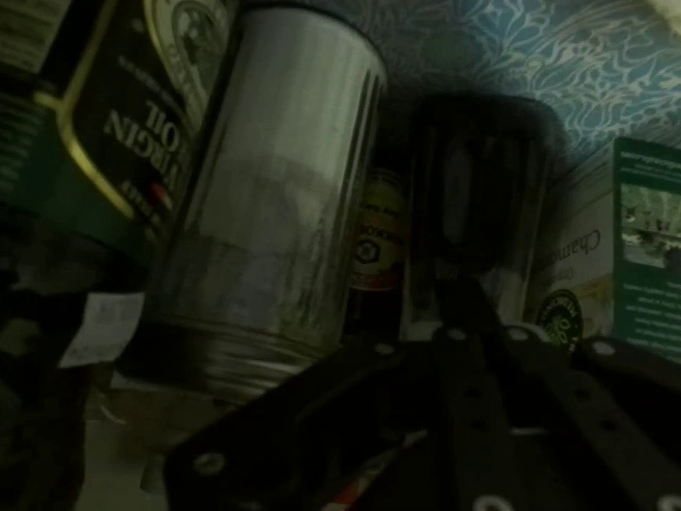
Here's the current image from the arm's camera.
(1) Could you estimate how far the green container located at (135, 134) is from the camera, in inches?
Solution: 4.5
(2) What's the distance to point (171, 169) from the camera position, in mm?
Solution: 128
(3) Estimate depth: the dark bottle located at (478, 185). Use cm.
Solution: 21.4
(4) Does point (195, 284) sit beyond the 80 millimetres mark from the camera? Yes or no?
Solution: yes
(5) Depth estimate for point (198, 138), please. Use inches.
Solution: 5.7
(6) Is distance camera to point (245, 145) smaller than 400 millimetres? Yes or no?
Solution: yes
